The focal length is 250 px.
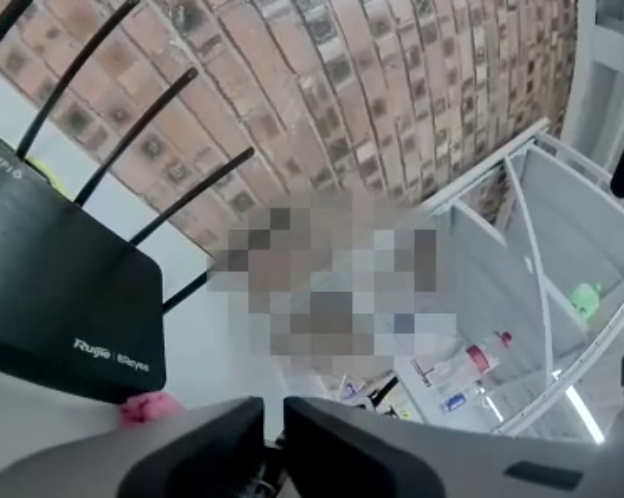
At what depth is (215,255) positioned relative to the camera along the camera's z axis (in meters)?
0.601

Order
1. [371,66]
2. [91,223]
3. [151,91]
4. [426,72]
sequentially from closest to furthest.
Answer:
[91,223] → [151,91] → [371,66] → [426,72]

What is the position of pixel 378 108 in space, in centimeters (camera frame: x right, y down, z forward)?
(15.4, -31.7, 53.8)

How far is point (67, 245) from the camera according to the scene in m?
0.166

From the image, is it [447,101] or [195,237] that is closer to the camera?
[195,237]

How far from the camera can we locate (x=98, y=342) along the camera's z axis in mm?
147

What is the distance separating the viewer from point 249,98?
0.412 metres

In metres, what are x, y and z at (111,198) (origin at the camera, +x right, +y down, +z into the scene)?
(-0.325, -0.089, 0.338)

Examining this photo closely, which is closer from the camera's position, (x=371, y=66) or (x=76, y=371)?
(x=76, y=371)

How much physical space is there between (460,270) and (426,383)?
0.517m

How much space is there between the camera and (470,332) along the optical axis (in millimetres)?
1175

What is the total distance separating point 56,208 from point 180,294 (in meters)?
0.165

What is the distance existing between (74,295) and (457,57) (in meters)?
0.850

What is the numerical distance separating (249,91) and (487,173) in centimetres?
79.5

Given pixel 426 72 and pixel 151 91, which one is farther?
pixel 426 72

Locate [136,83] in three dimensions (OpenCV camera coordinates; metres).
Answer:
(-0.266, -0.272, 0.307)

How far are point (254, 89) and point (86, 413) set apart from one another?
20.00 inches

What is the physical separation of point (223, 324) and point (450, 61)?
804 mm

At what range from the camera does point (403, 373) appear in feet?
1.921

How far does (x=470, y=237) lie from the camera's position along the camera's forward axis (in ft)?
2.644

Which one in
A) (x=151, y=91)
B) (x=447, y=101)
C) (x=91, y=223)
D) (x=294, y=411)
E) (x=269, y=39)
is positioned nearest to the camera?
(x=294, y=411)

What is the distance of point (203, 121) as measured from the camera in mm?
401

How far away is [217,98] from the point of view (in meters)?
0.387
